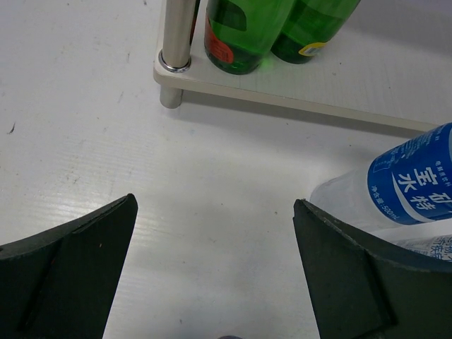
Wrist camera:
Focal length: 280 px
- the green-capped bottle @ x=242, y=27 sideways correction: 18 mm right
- the shelf leg @ x=181, y=13 lateral offset from jaws: 29 mm left
- the shelf leg @ x=181, y=13 depth: 204 mm
- estimated depth of the Pocari Sweat bottle @ x=402, y=188: 202 mm
